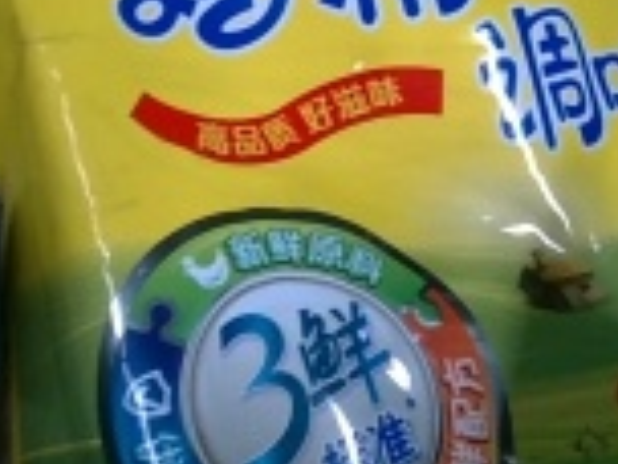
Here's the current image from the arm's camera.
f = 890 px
**What distance is the point at (136, 50) from the camera at? Report lengths in cm. Just the number.**
10.1

**How far away does the point at (67, 128) sit from the point where this was shot? Report lengths in cm. Just the number.**
9.3

**So how far away from us is the point at (591, 99) in this picture? Report lengths in cm. Just the number.**
11.4

**What is the distance between the camera and the point at (302, 421)? Report lengths in cm. Just the number.**
8.7

**How far off is the point at (559, 368) from whoever took this picture? Report lengths in cm. Just the number.**
10.0

**what depth is the point at (30, 91) at
Report lengths in cm. Just the number.**
9.7

**Estimate the real-world distance between the point at (302, 421) and the point at (67, 128). Report lengths in cm. Just the number.**
3.9

**depth from camera for the point at (209, 356)
Report lengths in cm. Just the number.**
8.7

